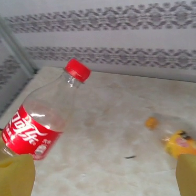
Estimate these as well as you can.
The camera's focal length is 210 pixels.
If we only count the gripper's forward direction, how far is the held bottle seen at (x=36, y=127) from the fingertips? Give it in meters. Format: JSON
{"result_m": 0.123}
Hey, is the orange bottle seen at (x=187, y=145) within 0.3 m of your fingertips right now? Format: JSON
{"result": false}
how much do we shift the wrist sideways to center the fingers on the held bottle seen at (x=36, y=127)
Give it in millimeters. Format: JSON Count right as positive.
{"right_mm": -78}
